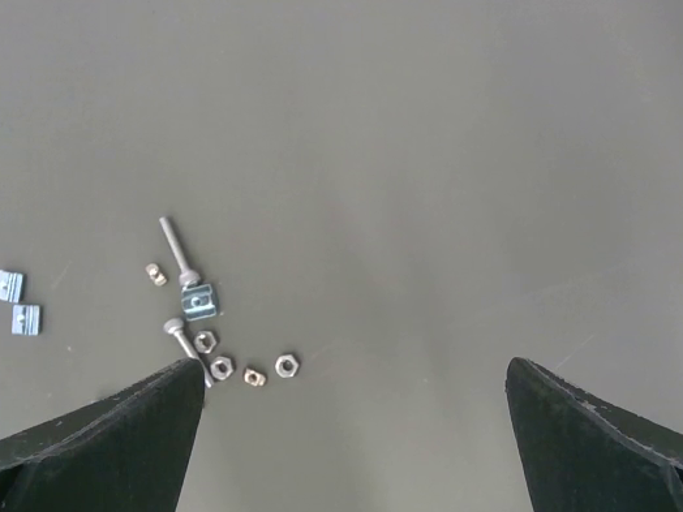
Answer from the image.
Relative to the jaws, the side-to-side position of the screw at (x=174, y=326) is 11.5 centimetres to the left.
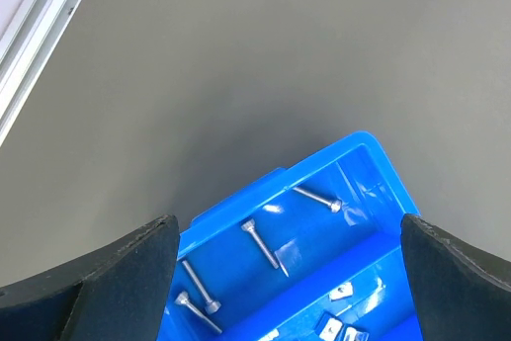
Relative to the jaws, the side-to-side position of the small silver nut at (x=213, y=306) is 5.9 centimetres to the left.
